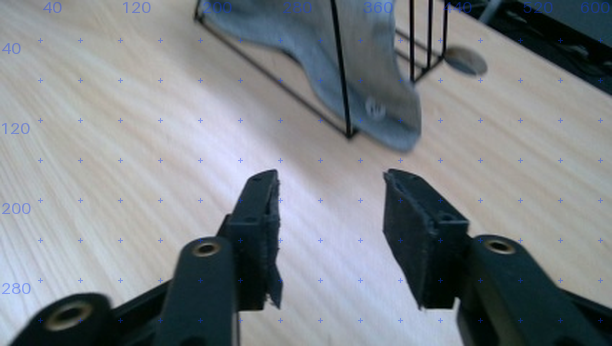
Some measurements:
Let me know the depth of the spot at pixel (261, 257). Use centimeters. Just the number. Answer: 7.1
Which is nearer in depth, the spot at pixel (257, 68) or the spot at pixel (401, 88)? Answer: spot at pixel (401, 88)
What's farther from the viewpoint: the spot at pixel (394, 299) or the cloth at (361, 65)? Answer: cloth at (361, 65)
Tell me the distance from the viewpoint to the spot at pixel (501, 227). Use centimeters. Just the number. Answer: 22.5
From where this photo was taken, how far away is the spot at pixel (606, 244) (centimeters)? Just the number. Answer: 23.2
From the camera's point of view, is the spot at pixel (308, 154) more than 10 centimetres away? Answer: yes
